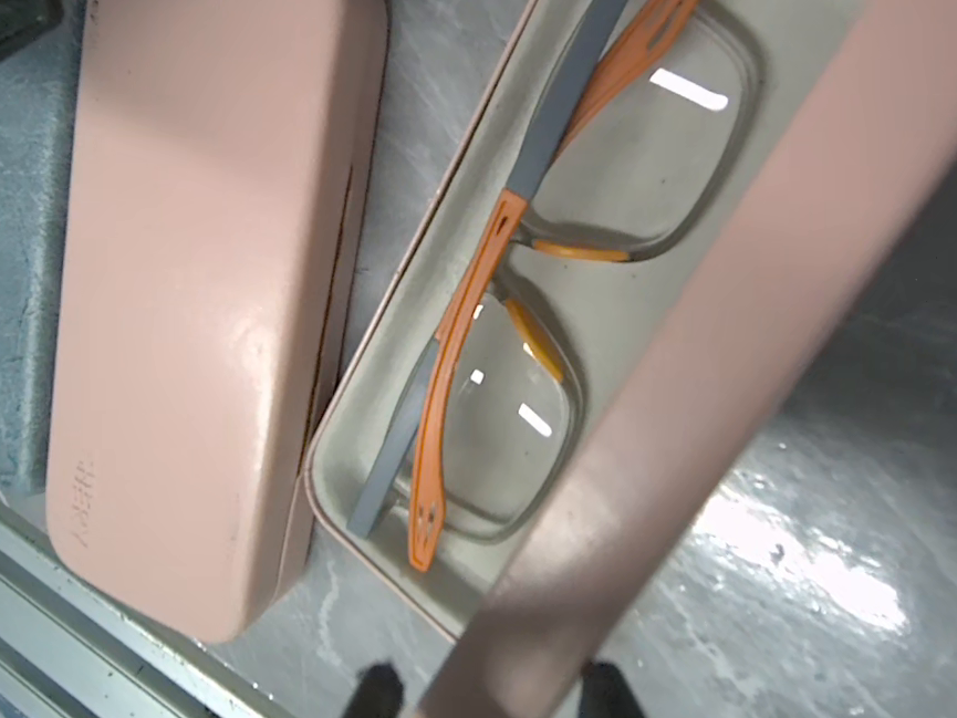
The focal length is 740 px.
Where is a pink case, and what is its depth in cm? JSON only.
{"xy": [239, 24], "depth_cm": 16.2}
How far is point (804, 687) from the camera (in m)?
0.16
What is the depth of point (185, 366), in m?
0.18
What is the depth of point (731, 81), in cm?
15.5
